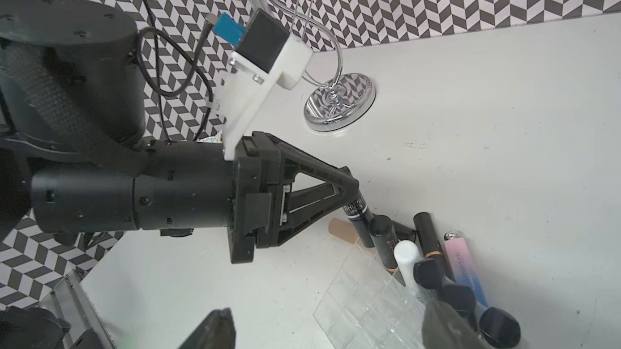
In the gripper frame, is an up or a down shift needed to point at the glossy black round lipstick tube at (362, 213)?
down
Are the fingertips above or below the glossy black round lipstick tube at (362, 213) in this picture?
below
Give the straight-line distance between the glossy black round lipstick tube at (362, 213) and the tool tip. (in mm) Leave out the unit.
185
